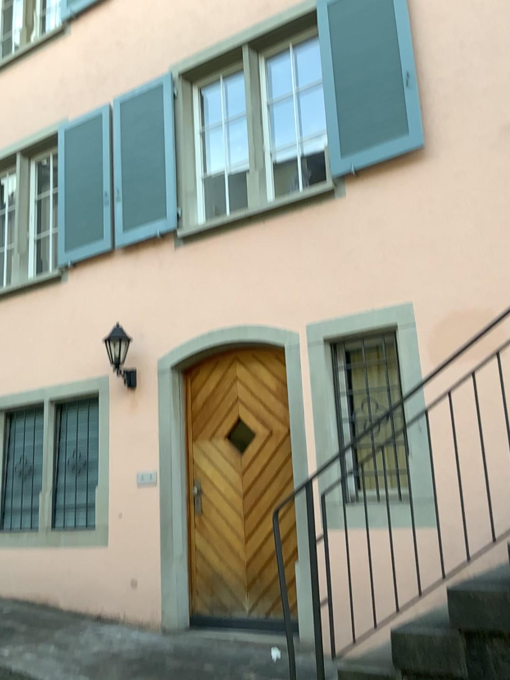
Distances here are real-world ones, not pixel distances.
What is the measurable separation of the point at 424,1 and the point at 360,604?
4.01m

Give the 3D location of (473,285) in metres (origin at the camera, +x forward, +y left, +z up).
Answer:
(4.30, -1.36, 0.34)

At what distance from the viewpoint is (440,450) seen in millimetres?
4254

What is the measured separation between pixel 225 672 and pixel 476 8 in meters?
4.48

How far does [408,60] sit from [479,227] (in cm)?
133

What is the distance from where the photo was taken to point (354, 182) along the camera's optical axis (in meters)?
4.86

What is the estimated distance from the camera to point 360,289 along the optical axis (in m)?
4.74

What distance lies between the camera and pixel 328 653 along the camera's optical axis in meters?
3.32

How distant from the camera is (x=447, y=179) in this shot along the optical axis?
4485mm

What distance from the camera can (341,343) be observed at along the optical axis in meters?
4.89

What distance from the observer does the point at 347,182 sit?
192 inches

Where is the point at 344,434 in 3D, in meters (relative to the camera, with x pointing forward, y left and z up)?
(4.77, -0.61, -0.65)

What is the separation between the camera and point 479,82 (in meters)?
4.44

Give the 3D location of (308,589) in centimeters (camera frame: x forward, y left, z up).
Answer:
(342, -26, -122)

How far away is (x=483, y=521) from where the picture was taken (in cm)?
405

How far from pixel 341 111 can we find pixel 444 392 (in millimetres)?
2100

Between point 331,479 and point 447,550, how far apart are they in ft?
2.84
